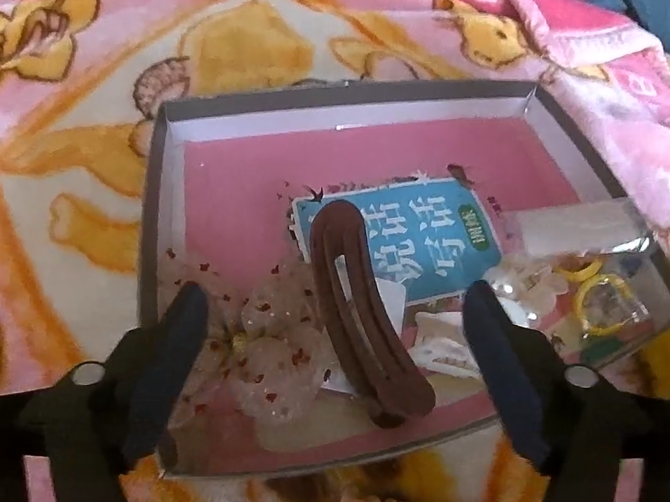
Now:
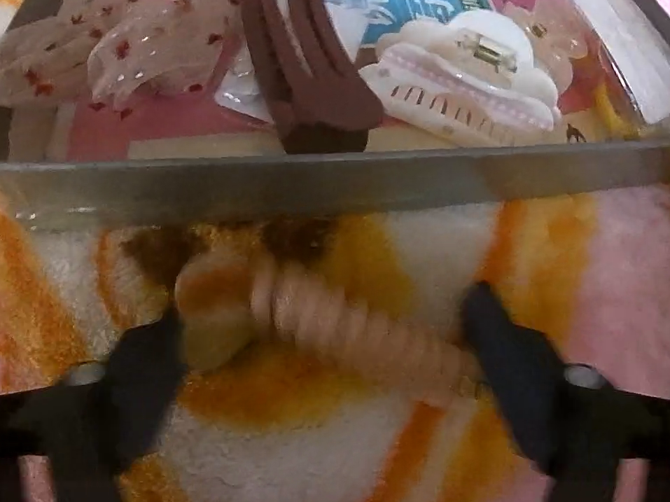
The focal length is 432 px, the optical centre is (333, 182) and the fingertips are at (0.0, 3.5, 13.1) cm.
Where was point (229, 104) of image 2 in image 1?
[324, 386]
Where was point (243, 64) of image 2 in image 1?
[328, 353]
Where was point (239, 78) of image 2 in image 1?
[328, 366]
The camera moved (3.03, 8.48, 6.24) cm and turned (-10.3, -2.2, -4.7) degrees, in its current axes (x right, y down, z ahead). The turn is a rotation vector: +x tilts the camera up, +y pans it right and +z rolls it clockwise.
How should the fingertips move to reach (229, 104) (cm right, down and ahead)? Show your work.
Same point in image 1: (324, 386)
Lens distortion: too large to triangulate
Estimated depth ~ 13.6 cm
Right of the camera = (x - centre x) * depth / focal length = (229 - 333) * 13.6 / 432 = -3.3 cm
Down from the camera = (y - centre y) * depth / focal length = (104 - 182) * 13.6 / 432 = -2.5 cm
From the fingertips = (right, down, depth) - fingertips = (-3.3, -2.5, 13.6) - (0.0, 3.5, 13.1) = (-3.3, -6.0, 0.5) cm
Would closing now pinch that exact spot? no
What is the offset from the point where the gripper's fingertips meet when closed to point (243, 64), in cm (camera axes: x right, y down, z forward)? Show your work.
Same point in image 1: (328, 353)
Lens distortion: too large to triangulate
Estimated depth ~ 14.0 cm
Right of the camera ~ -3.0 cm
Down from the camera ~ -4.0 cm
From the fingertips = (right, down, depth) - fingertips = (-3.0, -4.0, 14.0) - (0.0, 3.5, 13.1) = (-3.0, -7.5, 0.9) cm
Would closing now pinch that exact spot? no
